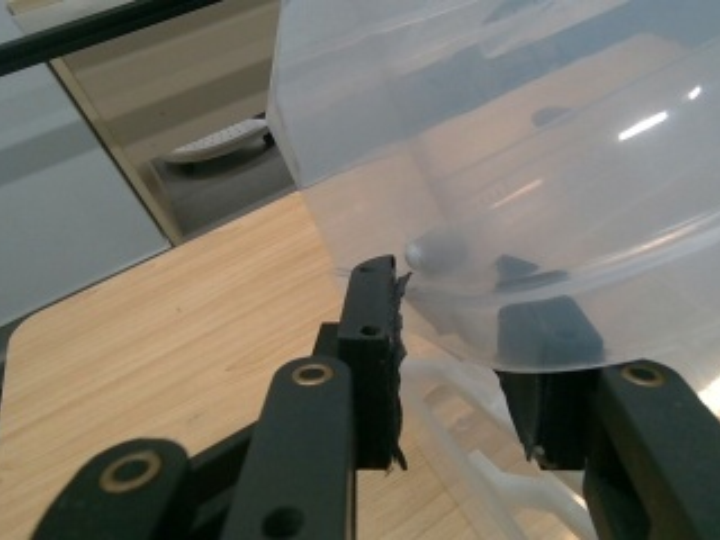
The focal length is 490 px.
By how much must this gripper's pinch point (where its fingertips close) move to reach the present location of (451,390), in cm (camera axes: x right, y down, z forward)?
(3.8, 6.7, 18.4)

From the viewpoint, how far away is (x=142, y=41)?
4.003 feet

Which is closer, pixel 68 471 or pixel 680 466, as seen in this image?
pixel 680 466

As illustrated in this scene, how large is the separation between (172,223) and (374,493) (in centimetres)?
138.8

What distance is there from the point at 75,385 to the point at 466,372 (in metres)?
0.291

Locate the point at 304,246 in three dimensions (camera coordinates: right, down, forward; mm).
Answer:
(-48, -21, 437)

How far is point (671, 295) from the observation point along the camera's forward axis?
68 millimetres

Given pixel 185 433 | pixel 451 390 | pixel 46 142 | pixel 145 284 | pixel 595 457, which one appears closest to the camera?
pixel 595 457

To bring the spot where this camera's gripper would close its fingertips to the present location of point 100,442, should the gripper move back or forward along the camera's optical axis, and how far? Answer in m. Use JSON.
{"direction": "forward", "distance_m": 0.223}

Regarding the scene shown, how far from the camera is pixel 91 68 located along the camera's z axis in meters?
1.201

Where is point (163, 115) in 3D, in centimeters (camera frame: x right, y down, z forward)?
(-51.6, -40.6, 132.3)

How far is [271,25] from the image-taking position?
1323 millimetres

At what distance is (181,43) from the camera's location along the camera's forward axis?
49.51 inches

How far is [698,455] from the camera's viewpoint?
0.172 feet

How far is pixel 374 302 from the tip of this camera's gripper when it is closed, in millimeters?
28

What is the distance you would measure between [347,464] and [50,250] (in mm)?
1528

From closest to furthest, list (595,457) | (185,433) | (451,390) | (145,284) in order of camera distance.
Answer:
(595,457) → (451,390) → (185,433) → (145,284)

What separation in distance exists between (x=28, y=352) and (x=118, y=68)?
1.025 metres

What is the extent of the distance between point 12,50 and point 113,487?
104.0 cm

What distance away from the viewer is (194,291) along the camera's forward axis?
0.429m

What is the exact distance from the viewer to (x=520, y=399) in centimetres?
8.5

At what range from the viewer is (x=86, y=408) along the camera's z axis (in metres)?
0.361

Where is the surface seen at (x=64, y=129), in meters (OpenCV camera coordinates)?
(-0.703, -0.336, 1.213)

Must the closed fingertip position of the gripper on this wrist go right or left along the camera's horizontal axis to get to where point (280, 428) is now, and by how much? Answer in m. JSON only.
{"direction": "left", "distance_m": 0.028}

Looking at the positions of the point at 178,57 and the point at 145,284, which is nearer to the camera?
the point at 145,284

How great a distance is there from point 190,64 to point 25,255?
65.3 centimetres

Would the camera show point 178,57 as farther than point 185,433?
Yes
